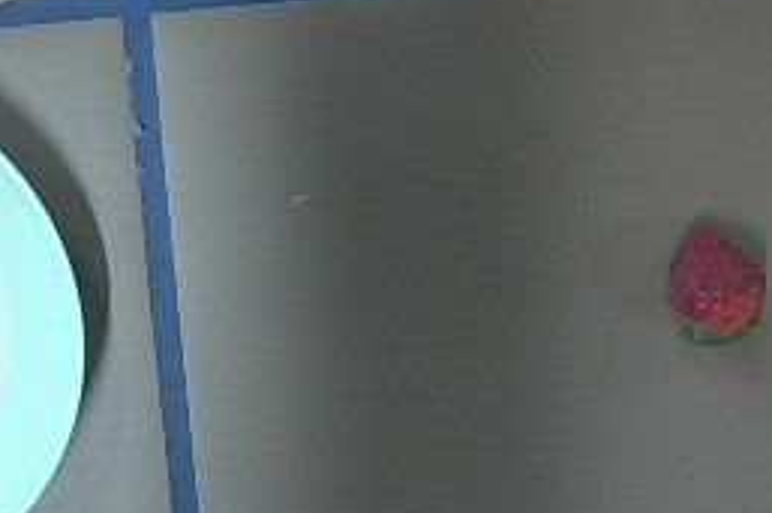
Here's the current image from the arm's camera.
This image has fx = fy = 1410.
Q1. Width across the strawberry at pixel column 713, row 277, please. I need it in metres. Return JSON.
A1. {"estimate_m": 0.033}

